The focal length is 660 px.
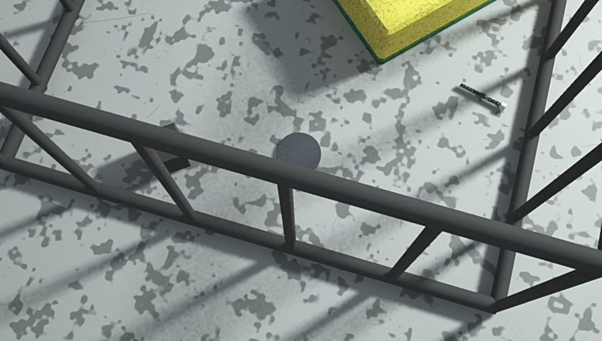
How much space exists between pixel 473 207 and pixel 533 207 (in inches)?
1.63

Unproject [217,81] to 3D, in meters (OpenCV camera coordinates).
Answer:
(-0.046, -0.049, 0.365)

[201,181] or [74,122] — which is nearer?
[74,122]

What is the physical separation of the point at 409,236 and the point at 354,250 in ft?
0.095

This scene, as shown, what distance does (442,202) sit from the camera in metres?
0.344

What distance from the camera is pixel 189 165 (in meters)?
0.348

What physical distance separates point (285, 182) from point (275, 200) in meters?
0.135

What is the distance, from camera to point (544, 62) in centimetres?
35.8

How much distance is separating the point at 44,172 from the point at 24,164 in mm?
12

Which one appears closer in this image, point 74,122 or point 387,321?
point 74,122

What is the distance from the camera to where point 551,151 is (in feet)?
1.153

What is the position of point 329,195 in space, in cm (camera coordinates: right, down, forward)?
(0.9, 0.8, 20.9)

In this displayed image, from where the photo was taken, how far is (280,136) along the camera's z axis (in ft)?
1.164

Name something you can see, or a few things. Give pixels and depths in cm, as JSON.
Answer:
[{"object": "coin", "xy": [299, 150], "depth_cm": 35.0}]

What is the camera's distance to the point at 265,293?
0.330 metres

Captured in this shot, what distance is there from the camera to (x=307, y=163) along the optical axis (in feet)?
1.142

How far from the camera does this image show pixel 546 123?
0.326 meters

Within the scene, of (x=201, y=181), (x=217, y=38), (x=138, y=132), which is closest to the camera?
(x=138, y=132)
